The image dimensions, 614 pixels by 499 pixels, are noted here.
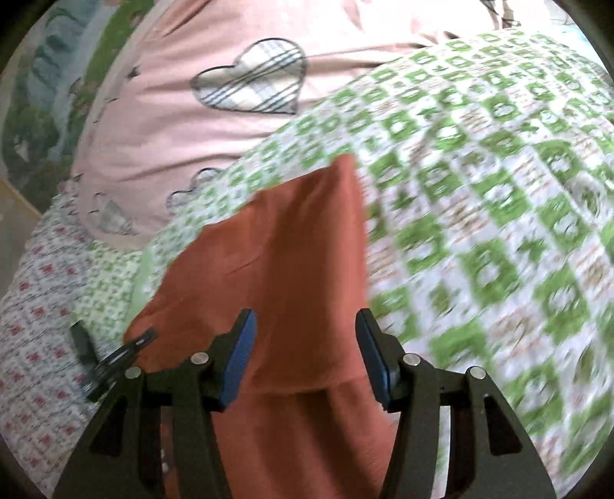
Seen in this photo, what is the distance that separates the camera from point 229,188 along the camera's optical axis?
16.09 inches

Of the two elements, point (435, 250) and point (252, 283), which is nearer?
point (435, 250)

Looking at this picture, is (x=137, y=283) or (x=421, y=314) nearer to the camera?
(x=421, y=314)

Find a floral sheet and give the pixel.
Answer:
(39, 325)

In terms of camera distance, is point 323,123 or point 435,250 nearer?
point 435,250

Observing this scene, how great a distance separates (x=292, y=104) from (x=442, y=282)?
14.83 inches

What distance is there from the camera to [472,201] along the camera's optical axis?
144 millimetres

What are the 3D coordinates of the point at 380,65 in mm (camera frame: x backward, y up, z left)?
(-285, 312, -127)

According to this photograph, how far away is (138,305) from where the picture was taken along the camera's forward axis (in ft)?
1.716

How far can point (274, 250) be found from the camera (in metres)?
0.276

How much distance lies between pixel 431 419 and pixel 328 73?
442mm

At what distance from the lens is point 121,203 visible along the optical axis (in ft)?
1.565

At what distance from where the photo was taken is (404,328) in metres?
0.147

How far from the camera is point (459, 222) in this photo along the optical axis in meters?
0.148

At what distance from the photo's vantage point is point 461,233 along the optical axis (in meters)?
0.144

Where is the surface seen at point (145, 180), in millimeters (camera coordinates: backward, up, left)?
(-431, 166, 365)

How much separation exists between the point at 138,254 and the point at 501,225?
88.0cm

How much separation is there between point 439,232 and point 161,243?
0.612 meters

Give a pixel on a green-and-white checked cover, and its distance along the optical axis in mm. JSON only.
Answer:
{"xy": [499, 191], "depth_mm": 129}
